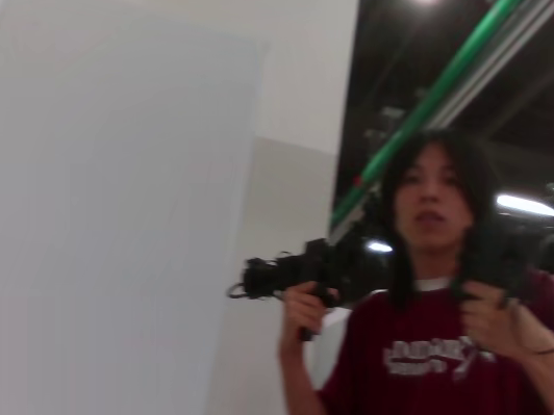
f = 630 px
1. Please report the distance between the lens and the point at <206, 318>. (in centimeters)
about 80.3 cm
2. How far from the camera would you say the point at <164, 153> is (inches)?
about 34.1 in
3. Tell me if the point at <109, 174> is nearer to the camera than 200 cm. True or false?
true
